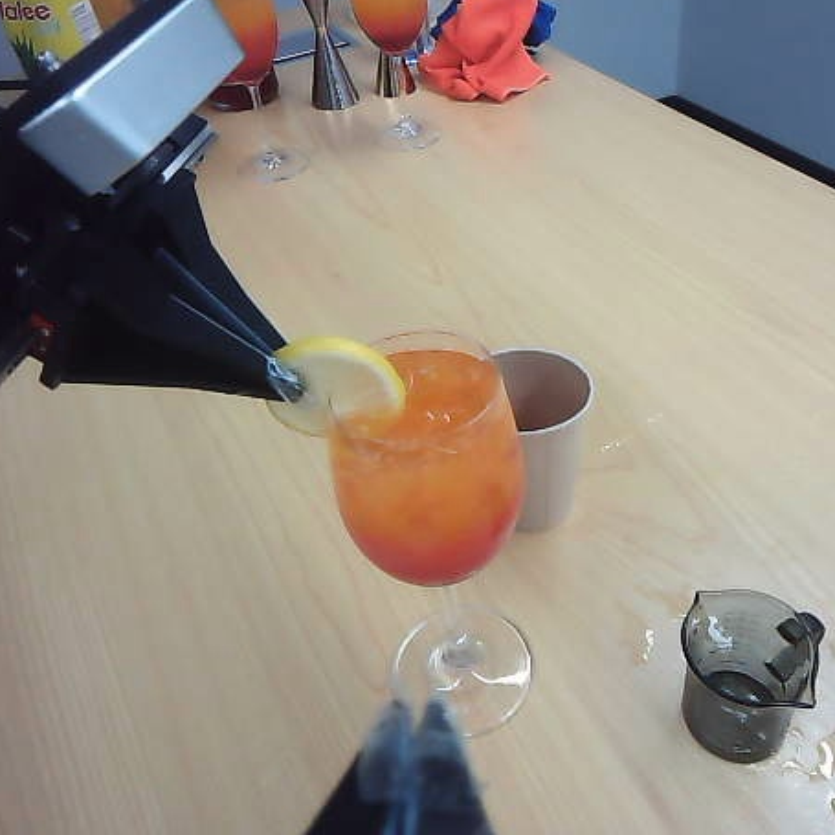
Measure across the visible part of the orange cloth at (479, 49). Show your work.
True size ≈ 13.9 cm
Endpoints: (423, 72), (527, 30)
Apparent size = sqrt((527 - 423)^2 + (72 - 30)^2) = 112 px
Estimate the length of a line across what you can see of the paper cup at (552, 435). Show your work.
True size ≈ 10.4 cm
Endpoints: (540, 350), (564, 519)
Apparent size = sqrt((564 - 540)^2 + (519 - 350)^2) = 171 px
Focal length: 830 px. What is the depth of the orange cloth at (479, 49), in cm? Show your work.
Depth = focal length * true size / apparent size = 830 * 13.9 / 112 = 103.0 cm
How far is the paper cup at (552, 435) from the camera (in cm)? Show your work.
Depth = focal length * true size / apparent size = 830 * 10.4 / 171 = 50.5 cm
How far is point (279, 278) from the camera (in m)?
0.741
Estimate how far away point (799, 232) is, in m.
0.743
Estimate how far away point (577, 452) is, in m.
0.473
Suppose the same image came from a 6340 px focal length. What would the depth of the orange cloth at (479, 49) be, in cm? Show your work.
Depth = focal length * true size / apparent size = 6340 * 13.9 / 112 = 786.8 cm
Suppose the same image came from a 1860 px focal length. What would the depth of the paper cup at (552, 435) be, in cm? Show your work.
Depth = focal length * true size / apparent size = 1860 * 10.4 / 171 = 113.1 cm
